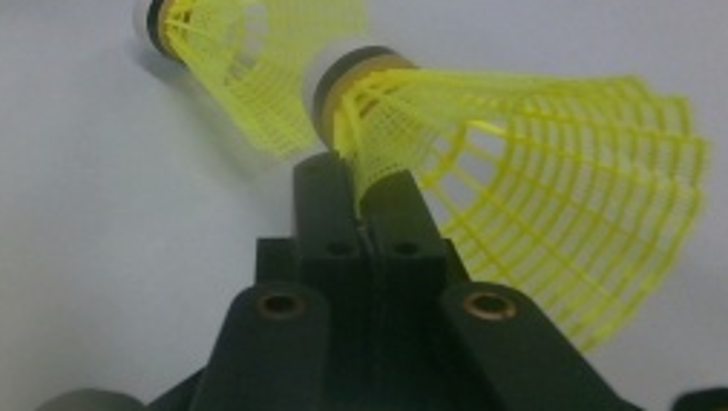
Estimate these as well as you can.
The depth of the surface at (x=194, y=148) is 0.200 m.
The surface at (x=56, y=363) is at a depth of 0.153 m.
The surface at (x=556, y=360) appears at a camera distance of 0.066 m.
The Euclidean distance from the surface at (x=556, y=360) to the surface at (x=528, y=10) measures 0.217 m.
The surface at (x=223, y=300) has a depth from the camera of 0.168 m.
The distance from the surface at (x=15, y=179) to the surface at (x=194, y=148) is 0.057 m.
